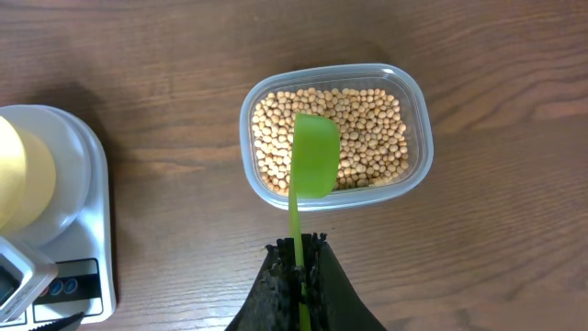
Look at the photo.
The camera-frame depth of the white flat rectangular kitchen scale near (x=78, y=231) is 29cm.
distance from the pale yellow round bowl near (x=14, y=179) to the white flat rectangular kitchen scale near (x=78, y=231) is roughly 8cm
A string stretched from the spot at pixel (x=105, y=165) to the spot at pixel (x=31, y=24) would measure 20cm.
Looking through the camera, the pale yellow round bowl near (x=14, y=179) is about 23cm away.
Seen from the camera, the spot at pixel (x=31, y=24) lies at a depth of 34cm.
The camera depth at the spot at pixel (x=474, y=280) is 31cm.
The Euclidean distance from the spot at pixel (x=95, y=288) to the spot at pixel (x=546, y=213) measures 47cm.
